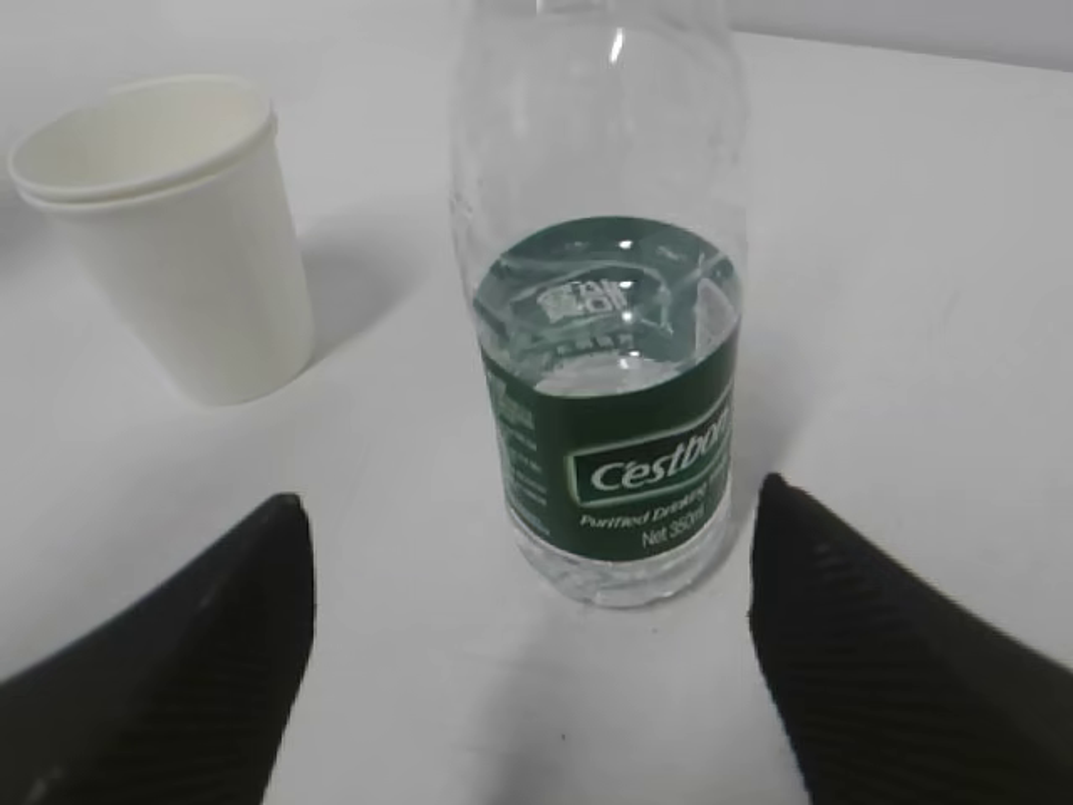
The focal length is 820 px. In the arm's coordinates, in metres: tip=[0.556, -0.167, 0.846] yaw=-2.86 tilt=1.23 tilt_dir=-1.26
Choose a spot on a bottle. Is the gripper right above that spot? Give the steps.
Bottle: pixel (606, 334)
Going straight down, the gripper lands at: (557, 763)
Error right in the image ≈ 0.014 m
Error up in the image ≈ 0.040 m
Image right, in the arm's axes = (cos(yaw), sin(yaw)) = (cos(-2.86), sin(-2.86)) = (-0.961, -0.278)
Image up, in the arm's axes = (-sin(yaw), cos(yaw)) = (0.278, -0.961)
Move = error right × image right + error up × image up = 0.014 × (-0.961, -0.278) + 0.040 × (0.278, -0.961) = (-0.002, -0.042) m
Goal = tip + move = (0.556, -0.167) + (-0.002, -0.042) = (0.554, -0.209) m
Length of the move = √((-0.002)² + (-0.042)²) = 0.042 m
Lined up (within 0.02 m)? 0.042 ≥ 0.02, so no
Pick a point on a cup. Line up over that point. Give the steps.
Cup: pixel (170, 233)
Going straight down, the gripper lands at: (557, 763)
Error right in the image ≈ -0.099 m
Error up in the image ≈ 0.122 m
Image right, in the arm's axes = (cos(yaw), sin(yaw)) = (cos(-2.86), sin(-2.86)) = (-0.961, -0.278)
Image up, in the arm's axes = (-sin(yaw), cos(yaw)) = (0.278, -0.961)
Move = error right × image right + error up × image up = -0.099 × (-0.961, -0.278) + 0.122 × (0.278, -0.961) = (0.129, -0.090) m
Goal = tip + move = (0.556, -0.167) + (0.129, -0.090) = (0.685, -0.257) m
Length of the move = √(0.129² + (-0.090)²) = 0.157 m
Lined up to begin with (within 0.02 m)? 0.157 ≥ 0.02, so no
